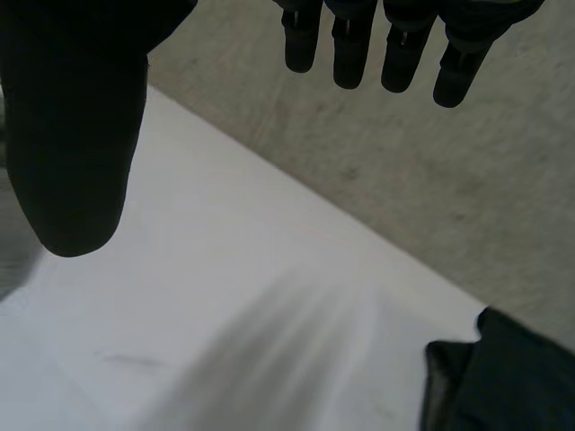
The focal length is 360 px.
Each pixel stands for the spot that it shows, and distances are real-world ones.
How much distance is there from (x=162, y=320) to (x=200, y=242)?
0.119m

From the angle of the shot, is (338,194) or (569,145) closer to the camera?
(569,145)

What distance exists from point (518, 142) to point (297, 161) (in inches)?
15.03

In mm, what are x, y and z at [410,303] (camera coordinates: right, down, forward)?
(177, 129, 497)

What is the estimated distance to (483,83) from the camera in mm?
552

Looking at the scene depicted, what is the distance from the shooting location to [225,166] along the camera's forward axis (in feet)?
1.978

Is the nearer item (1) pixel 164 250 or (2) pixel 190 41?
(1) pixel 164 250

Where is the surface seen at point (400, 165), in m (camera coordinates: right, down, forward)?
(0.210, -0.085, 0.642)

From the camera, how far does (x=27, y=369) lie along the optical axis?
0.721ft

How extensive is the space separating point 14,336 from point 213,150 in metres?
0.457

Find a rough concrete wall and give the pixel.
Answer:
(404, 180)

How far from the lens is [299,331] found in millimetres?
348

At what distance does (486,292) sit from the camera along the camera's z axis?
635 millimetres

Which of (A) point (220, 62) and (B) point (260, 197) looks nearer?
(B) point (260, 197)

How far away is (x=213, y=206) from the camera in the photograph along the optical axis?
475 millimetres

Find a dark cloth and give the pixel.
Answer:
[513, 378]

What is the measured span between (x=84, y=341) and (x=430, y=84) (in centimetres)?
59.7

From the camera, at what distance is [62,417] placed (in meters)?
0.205

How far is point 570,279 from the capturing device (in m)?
0.571
